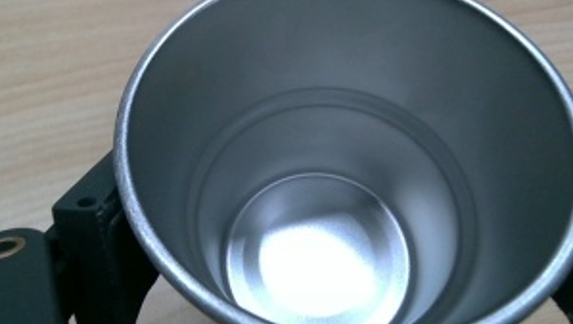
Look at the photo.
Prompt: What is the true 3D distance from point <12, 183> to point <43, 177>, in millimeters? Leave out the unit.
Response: 12

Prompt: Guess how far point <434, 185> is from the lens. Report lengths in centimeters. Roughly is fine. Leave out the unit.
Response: 9

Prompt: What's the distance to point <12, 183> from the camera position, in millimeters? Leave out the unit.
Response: 166

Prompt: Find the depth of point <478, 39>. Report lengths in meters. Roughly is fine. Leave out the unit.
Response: 0.08

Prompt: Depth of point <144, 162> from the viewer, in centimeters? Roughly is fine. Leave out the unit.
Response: 7

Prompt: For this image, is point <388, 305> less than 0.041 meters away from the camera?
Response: no

